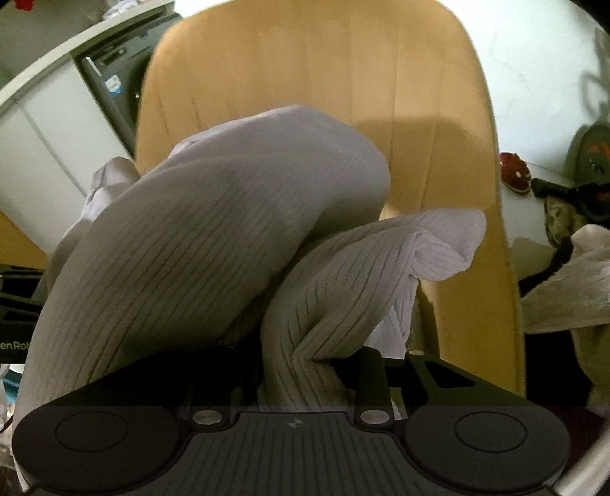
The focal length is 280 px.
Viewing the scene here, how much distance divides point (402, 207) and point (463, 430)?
0.906ft

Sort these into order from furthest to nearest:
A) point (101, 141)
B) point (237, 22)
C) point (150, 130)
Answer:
1. point (101, 141)
2. point (150, 130)
3. point (237, 22)

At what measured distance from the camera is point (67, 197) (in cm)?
82.1

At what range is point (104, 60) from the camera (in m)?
0.693

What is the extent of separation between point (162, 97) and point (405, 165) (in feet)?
1.040

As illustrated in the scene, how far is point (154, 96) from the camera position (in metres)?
0.308

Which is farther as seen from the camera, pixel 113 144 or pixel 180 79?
pixel 113 144

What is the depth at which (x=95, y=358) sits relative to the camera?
0.202 feet

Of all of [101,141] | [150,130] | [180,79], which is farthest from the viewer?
[101,141]

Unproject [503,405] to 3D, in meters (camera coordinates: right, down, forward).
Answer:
(0.054, 0.035, 0.051)

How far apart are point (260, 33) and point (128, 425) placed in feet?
1.126

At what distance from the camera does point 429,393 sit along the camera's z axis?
62 millimetres

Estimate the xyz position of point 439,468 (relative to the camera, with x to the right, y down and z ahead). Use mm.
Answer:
(28, 38, 38)

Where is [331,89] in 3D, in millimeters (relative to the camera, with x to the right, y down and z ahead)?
(43, -182, 252)

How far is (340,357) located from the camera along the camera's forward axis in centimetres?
8.7

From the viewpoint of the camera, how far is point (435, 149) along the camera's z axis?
0.798ft

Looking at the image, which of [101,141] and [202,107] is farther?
[101,141]

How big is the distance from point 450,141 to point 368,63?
11.2 cm

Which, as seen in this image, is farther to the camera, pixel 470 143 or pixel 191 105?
pixel 191 105

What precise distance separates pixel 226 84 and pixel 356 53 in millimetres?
152

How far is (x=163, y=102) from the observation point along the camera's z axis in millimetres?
310

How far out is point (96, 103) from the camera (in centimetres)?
78.1

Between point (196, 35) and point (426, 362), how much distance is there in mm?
390
